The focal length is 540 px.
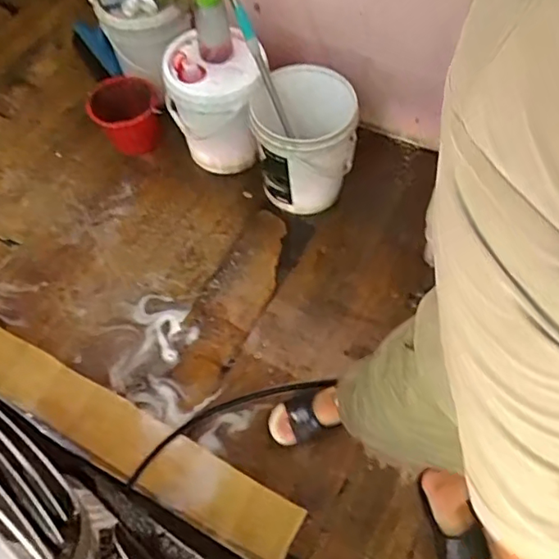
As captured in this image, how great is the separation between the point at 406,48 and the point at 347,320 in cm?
74.9

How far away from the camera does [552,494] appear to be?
0.853 feet

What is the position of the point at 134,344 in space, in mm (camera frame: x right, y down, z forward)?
(-417, 187, 1544)

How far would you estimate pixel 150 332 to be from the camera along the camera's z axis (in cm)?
155.0

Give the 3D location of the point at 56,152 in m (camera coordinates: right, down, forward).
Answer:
(-0.727, -0.416, 1.760)

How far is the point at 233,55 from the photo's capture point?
1363mm

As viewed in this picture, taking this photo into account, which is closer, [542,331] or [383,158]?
[542,331]

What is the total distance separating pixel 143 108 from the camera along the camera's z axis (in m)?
1.581

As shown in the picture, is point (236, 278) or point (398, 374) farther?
point (236, 278)

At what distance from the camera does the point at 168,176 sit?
1.660m

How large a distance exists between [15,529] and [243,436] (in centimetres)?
76.3

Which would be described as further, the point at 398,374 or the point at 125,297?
the point at 125,297

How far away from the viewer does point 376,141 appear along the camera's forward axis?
1.633m

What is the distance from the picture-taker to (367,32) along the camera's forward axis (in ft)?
4.678

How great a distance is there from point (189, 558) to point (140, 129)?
114.5 cm

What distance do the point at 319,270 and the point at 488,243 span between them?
135.8 centimetres

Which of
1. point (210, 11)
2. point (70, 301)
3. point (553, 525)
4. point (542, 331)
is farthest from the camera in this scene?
point (70, 301)

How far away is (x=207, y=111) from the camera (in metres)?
1.402

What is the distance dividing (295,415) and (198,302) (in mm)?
456

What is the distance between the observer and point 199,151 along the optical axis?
1.592m

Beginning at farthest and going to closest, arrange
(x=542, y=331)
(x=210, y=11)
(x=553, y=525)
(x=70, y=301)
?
(x=70, y=301)
(x=210, y=11)
(x=553, y=525)
(x=542, y=331)

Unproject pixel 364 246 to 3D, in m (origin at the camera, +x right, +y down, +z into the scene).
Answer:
(0.248, -0.097, 1.576)

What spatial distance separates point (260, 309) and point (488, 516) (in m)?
1.257
